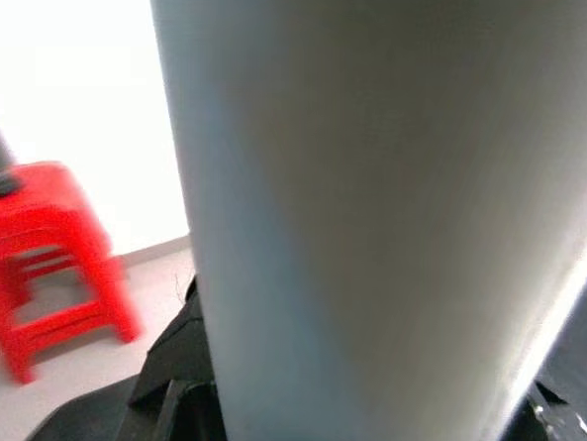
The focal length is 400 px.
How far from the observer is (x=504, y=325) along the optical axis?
0.167ft

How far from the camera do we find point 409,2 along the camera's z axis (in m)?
0.034

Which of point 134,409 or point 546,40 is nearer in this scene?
point 546,40

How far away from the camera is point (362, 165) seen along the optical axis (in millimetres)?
40

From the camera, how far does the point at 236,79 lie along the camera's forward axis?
0.130ft

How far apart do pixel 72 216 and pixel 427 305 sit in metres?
0.946

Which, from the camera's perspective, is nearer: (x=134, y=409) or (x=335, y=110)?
(x=335, y=110)

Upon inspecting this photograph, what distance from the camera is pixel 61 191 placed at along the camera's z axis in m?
0.872

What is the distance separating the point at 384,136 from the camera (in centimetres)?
3.9

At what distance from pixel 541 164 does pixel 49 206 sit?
959 mm

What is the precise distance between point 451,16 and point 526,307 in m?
0.037

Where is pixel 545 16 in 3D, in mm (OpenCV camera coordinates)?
(22, -18, 34)

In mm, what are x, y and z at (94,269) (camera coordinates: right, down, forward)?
(-467, 114, 923)

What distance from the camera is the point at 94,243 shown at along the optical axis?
2.992 feet

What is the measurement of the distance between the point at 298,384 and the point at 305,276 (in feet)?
0.062

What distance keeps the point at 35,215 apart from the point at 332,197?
0.957 meters

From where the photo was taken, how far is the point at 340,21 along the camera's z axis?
35 mm

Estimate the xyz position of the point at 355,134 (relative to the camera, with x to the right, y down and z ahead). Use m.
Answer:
(0.006, -0.008, 0.039)

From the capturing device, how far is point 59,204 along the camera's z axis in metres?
0.838

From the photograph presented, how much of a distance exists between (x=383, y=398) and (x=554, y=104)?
42mm
